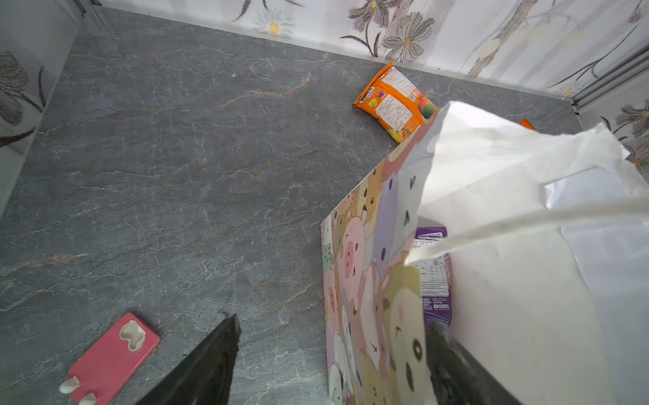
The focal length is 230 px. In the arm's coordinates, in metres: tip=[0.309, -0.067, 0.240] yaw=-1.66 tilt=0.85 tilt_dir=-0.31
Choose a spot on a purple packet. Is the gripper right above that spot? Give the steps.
Purple packet: pixel (433, 267)
Where the gripper would land: (286, 304)
Error right in the image ≈ 0.164 m
Error up in the image ≈ 0.039 m
Image right, in the arm's axes = (cos(yaw), sin(yaw)) = (cos(-1.66), sin(-1.66)) = (-0.089, -0.996)
Image up, in the arm's axes = (-sin(yaw), cos(yaw)) = (0.996, -0.089)
Move = error right × image right + error up × image up = 0.164 × (-0.089, -0.996) + 0.039 × (0.996, -0.089) = (0.024, -0.167) m
Goal = tip + move = (0.309, -0.067) + (0.024, -0.167) = (0.333, -0.234) m
Distance to move = √(0.024² + (-0.167)²) = 0.169 m
Lined up (within 0.02 m)? 0.169 ≥ 0.02, so no
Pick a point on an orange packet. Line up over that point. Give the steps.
Orange packet: pixel (390, 97)
Where the gripper would land: (286, 304)
Error right in the image ≈ 0.170 m
Error up in the image ≈ 0.334 m
Image right, in the arm's axes = (cos(yaw), sin(yaw)) = (cos(-1.66), sin(-1.66)) = (-0.089, -0.996)
Image up, in the arm's axes = (-sin(yaw), cos(yaw)) = (0.996, -0.089)
Move = error right × image right + error up × image up = 0.170 × (-0.089, -0.996) + 0.334 × (0.996, -0.089) = (0.318, -0.199) m
Goal = tip + move = (0.309, -0.067) + (0.318, -0.199) = (0.627, -0.266) m
Distance to move = √(0.318² + (-0.199)²) = 0.375 m
Already lined up (within 0.02 m)? 0.375 ≥ 0.02, so no
